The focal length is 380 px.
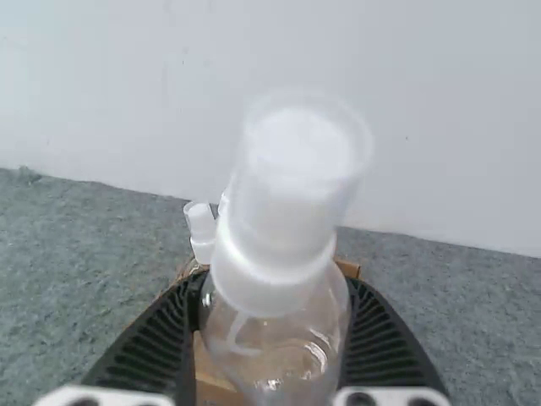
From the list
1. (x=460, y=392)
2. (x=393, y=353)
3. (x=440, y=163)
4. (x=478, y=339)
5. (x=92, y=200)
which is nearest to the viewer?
(x=393, y=353)

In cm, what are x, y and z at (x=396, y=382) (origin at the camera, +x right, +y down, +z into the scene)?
(2.5, 3.7, 8.0)

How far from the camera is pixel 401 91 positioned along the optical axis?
416 mm

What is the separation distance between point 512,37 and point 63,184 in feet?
1.889

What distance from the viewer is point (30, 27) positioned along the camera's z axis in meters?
0.454

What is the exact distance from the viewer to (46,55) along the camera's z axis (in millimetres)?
469

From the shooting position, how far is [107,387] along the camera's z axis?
7.6 cm

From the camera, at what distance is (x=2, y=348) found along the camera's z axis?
0.319 m

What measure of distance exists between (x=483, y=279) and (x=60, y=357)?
439 mm

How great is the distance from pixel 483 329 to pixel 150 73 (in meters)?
0.462

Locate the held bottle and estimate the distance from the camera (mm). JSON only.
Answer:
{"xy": [275, 337], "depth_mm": 107}

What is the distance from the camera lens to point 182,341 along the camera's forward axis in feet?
0.306

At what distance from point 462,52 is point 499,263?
0.258m

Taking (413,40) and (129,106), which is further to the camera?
(129,106)

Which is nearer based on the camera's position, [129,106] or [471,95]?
[471,95]

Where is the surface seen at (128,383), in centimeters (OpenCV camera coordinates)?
(-3.1, 3.7, 7.9)

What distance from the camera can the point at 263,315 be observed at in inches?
4.19

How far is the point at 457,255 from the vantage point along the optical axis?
0.478m
